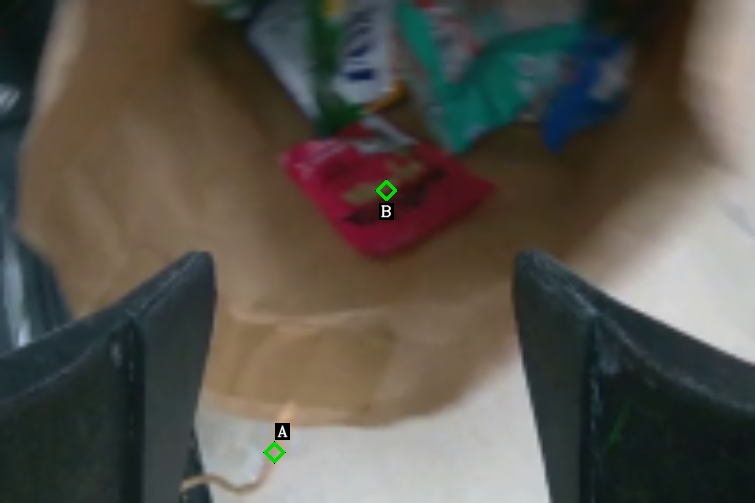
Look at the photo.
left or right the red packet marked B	right
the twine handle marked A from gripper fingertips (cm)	28.5
